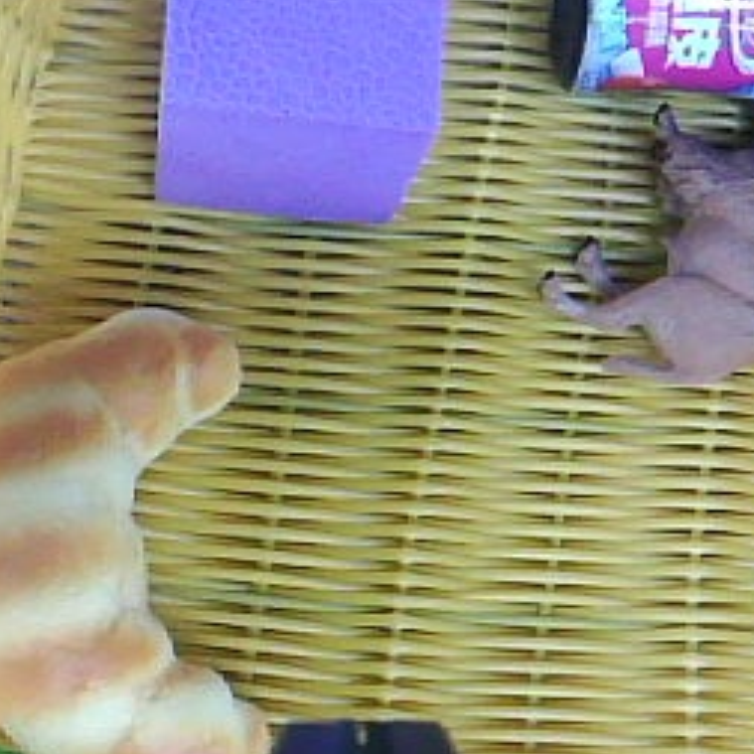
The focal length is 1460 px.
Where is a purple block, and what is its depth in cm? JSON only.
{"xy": [305, 16], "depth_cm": 31.7}
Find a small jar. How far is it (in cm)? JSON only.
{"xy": [749, 1], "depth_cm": 35.0}
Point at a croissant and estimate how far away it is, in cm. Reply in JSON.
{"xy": [28, 588], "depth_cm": 29.7}
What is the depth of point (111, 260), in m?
0.36
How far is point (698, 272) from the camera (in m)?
0.35
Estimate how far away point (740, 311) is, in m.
0.35
